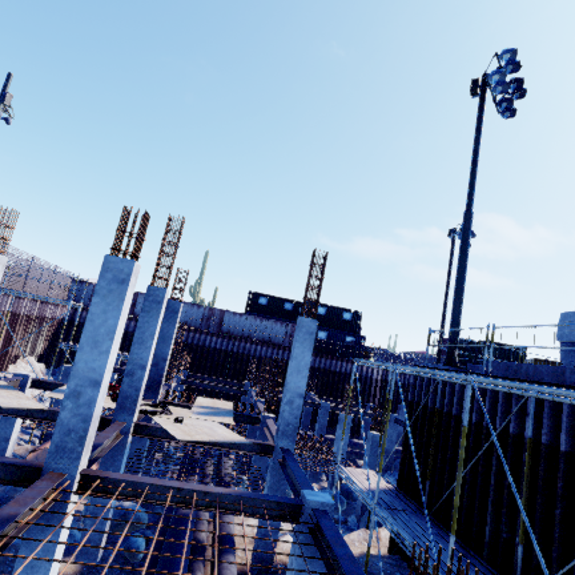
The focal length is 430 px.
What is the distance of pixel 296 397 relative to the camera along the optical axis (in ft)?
45.7

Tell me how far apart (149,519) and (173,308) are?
27.2 feet

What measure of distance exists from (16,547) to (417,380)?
13.2 meters

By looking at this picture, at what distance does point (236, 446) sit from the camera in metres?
13.8

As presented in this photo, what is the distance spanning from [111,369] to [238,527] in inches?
399

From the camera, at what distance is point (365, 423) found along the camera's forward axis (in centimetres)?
3425

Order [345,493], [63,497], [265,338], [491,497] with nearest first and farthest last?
[63,497] < [491,497] < [345,493] < [265,338]

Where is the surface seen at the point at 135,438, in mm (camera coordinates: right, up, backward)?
(-6110, -6070, -17768)

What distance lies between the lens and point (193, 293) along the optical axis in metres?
51.0

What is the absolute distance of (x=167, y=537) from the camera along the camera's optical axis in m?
11.3

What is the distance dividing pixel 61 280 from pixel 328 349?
24.1m

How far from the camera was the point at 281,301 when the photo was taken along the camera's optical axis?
46700 mm

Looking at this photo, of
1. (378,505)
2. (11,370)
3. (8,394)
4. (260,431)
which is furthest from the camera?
(11,370)

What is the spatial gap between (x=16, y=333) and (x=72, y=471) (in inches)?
962

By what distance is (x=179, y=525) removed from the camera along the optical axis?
11664 millimetres

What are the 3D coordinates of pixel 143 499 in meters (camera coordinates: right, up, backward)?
(-2.78, -4.10, -8.58)

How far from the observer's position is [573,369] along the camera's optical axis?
9917 mm

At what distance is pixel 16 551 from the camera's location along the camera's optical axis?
12.7 m

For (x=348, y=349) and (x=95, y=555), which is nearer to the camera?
(x=95, y=555)

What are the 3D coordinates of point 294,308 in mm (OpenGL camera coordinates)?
(910, -2186, -46794)

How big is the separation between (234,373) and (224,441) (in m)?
25.2

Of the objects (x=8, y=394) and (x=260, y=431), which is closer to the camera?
(x=8, y=394)

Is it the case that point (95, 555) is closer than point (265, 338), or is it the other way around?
point (95, 555)
